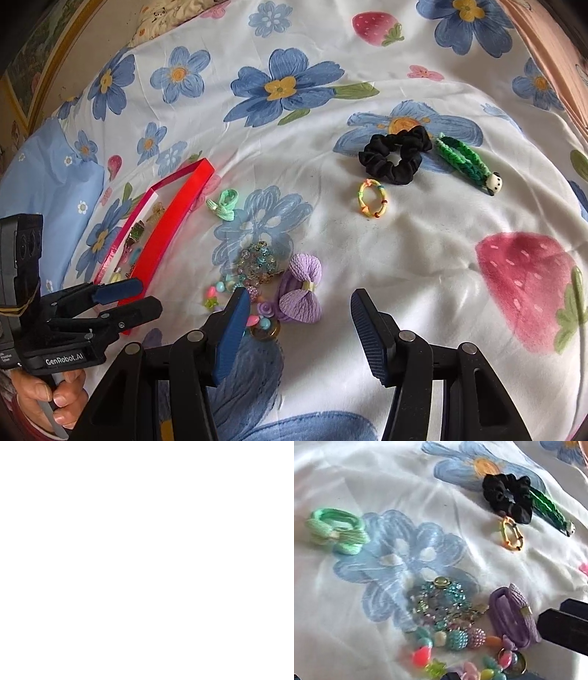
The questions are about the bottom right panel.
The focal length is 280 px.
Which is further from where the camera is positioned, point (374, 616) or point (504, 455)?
point (504, 455)

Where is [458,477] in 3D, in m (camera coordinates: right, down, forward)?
(0.023, -0.095, 0.313)

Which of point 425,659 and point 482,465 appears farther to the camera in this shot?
point 482,465

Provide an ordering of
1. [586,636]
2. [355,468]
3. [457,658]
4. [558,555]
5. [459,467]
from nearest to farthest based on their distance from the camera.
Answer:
[586,636]
[457,658]
[355,468]
[558,555]
[459,467]

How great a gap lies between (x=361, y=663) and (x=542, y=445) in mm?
623

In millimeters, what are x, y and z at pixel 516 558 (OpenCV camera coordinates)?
(72, -4, 260)

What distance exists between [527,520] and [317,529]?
0.21 m

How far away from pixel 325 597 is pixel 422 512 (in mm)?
121

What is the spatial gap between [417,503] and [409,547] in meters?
0.05

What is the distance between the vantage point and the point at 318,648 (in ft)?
0.47

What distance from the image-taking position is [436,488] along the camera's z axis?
0.872 ft

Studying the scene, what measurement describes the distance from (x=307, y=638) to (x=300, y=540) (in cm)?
8.1

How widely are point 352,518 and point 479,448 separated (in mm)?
274

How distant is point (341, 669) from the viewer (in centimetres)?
13.9

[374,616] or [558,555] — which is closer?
[374,616]

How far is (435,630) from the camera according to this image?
7.07 inches

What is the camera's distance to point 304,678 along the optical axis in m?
0.13

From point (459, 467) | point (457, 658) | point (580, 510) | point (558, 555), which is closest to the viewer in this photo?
point (457, 658)

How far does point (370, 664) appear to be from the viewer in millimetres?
147

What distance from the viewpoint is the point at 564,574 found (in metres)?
0.27

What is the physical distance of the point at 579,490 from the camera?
54.7 centimetres

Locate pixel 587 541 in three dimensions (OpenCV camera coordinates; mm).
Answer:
(202, -33, 345)

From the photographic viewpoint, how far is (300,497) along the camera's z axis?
0.22 meters
